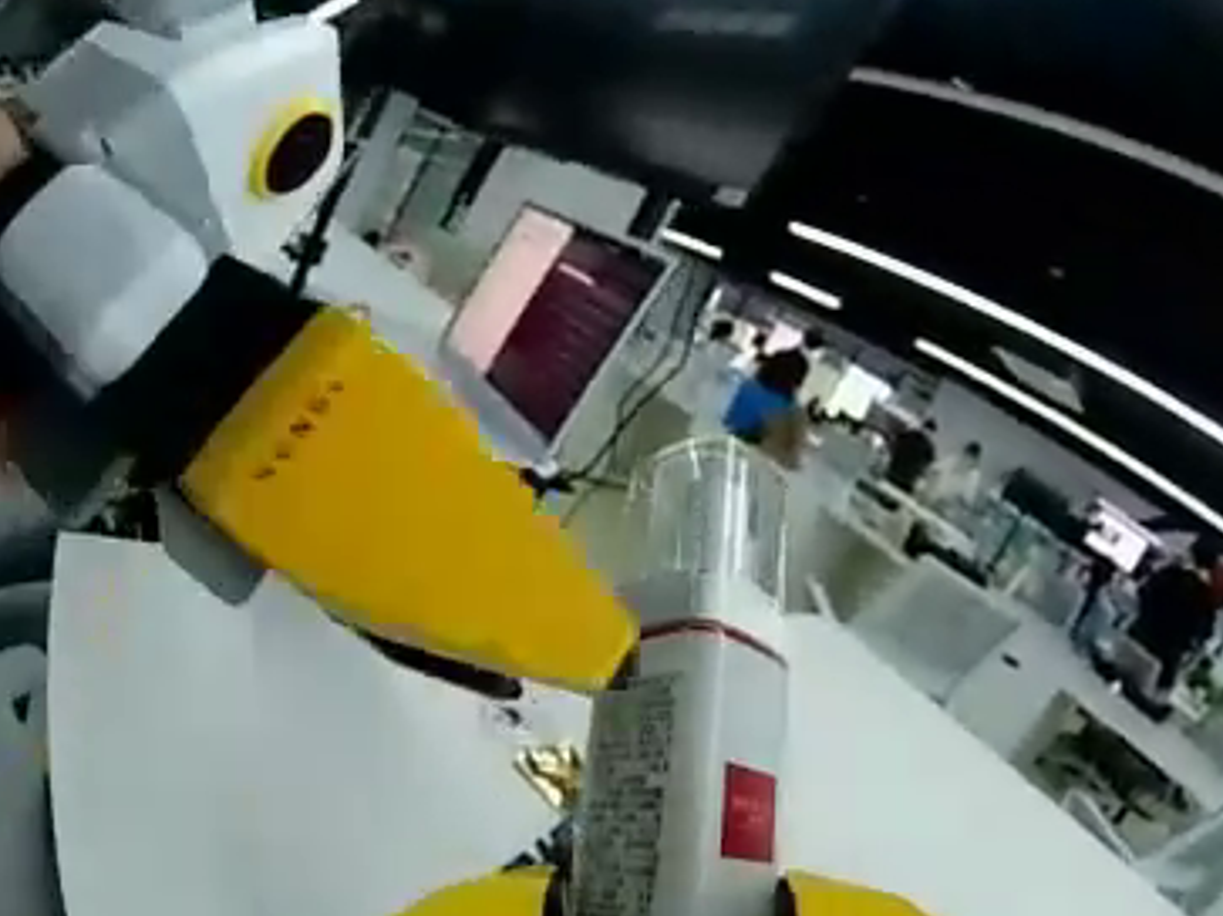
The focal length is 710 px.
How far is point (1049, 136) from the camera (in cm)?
274.6
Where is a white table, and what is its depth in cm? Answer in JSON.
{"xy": [304, 823], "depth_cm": 33.6}
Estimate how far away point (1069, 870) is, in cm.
78.7
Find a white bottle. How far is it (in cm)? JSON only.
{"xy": [672, 823], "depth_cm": 10.2}
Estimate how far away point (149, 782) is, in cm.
28.8
